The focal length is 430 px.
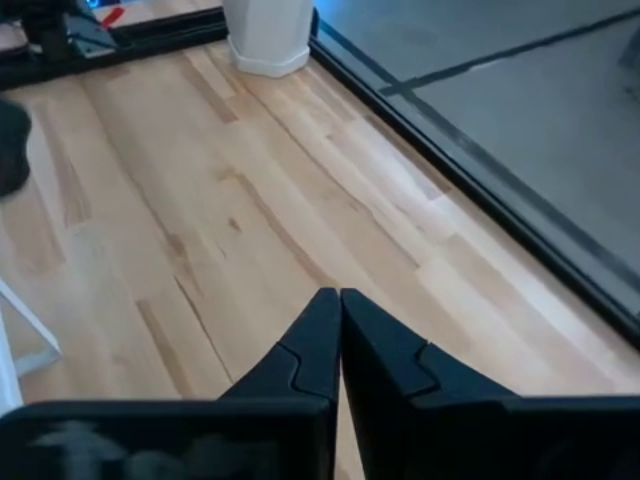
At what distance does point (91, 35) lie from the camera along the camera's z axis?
2.036 ft

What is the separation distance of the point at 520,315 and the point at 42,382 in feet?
1.50

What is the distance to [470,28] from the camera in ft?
8.97

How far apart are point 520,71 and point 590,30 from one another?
34.34 inches

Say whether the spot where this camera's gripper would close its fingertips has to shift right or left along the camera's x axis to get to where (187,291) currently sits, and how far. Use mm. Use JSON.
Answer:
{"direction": "left", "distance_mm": 141}

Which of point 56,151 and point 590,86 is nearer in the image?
point 56,151

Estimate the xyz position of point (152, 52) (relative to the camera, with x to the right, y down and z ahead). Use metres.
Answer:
(-0.266, -0.298, 0.675)

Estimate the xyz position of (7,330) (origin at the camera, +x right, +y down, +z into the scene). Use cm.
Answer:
(-28.5, 8.2, 38.4)

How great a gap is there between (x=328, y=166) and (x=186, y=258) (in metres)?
0.22

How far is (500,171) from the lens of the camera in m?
1.92

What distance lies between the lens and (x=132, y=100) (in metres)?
0.61

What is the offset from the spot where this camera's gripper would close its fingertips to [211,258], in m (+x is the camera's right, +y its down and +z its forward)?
(-0.123, 0.001, 0.349)

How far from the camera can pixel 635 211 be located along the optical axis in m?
1.85

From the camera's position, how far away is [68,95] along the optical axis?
0.60 meters

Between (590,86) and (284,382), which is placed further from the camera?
(590,86)

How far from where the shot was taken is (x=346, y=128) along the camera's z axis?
61.3 cm

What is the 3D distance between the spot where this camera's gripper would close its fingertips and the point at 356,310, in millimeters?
18

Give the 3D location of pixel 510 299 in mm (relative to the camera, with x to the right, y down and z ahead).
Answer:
(202, 63, 466)

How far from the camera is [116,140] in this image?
21.80 inches

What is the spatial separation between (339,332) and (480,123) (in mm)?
2268

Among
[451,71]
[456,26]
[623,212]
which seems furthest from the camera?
[456,26]

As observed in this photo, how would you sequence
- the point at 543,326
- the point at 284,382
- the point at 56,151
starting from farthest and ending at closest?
1. the point at 56,151
2. the point at 543,326
3. the point at 284,382

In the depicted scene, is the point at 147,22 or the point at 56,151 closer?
the point at 56,151

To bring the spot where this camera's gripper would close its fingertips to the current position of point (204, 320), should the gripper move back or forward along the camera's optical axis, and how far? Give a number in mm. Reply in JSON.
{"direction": "forward", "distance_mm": 305}

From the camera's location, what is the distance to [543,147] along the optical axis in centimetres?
205.4

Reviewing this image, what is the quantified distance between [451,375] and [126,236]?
1.512 ft

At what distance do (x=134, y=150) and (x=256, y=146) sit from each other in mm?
156
